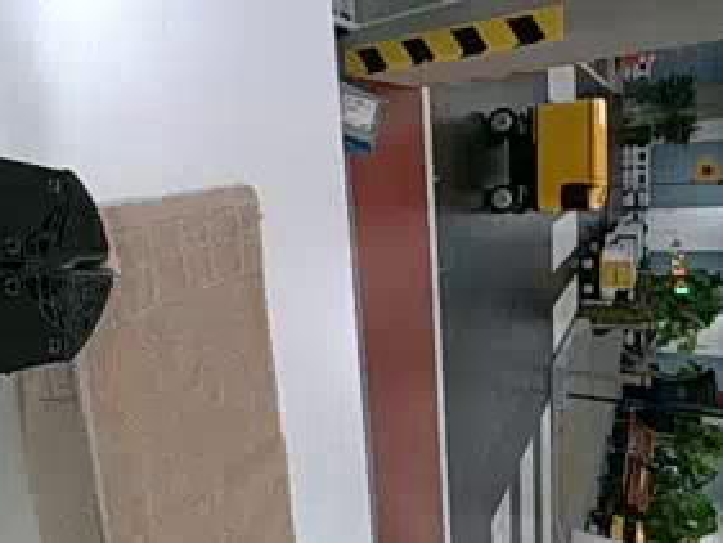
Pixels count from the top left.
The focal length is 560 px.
Estimate, in the real 3D scene, the distance from the spot at (536, 88) to the spot at (572, 207).

2.31 m

Estimate, in the real 3D scene, the distance from the spot at (446, 93) to the spot at (70, 145).

3.24 m

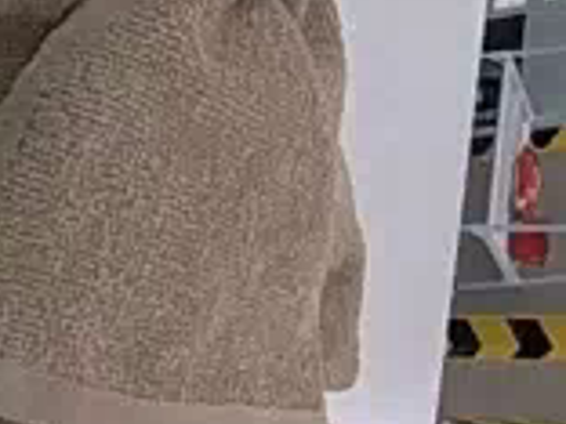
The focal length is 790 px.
Estimate, in the real 3D scene, the distance from the spot at (371, 262) to the spot at (502, 280).

1.81 m

Estimate, in the real 3D scene, the distance from the spot at (560, 291) to the spot at (429, 23).

1.67 m

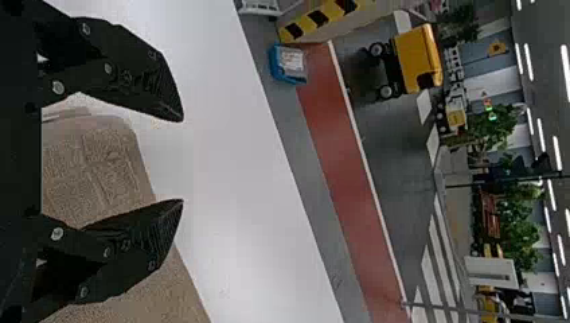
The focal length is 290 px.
Estimate, in the real 3D scene, the distance from the spot at (319, 35) to the spot at (202, 45).

2.18 m

Estimate, in the real 3D scene, the distance from the spot at (331, 242) to the spot at (332, 146).

0.79 m

